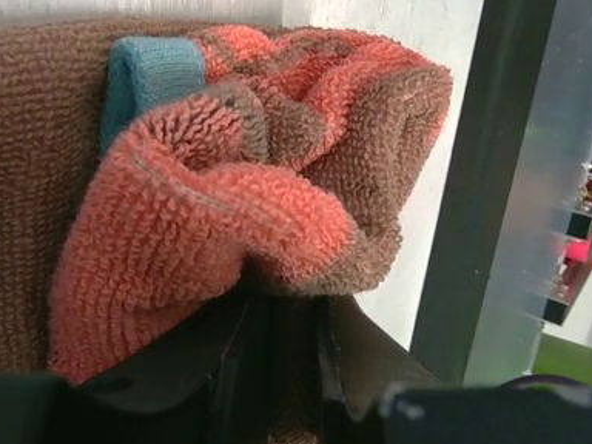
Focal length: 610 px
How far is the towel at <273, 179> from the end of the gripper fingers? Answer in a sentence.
The Euclidean distance from the gripper fingertips to the towel at <273, 179> is 6.5 cm.
